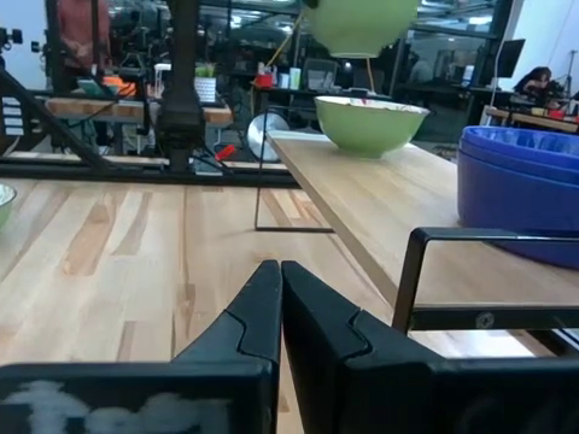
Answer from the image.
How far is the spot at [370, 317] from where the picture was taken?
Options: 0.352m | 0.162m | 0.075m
0.075m

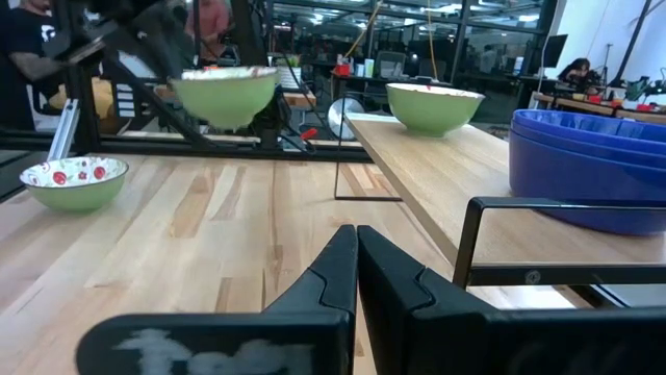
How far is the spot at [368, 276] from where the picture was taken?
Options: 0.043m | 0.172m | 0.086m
0.086m

